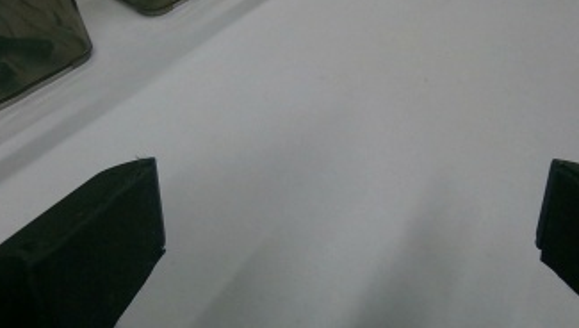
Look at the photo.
Give me the range from the camera to pixel (487,159). A rough figure will do. -> 6 in
Give me the range from the camera to pixel (521,132). A rough figure will do. -> 7 in
Give me the range from the camera to pixel (73,32). A rough figure will do. -> 7 in
Give me the range from the camera to pixel (453,31). A rough figure will do. -> 8 in
Give me the range from the camera to pixel (565,205). A rough figure will do. -> 3 in
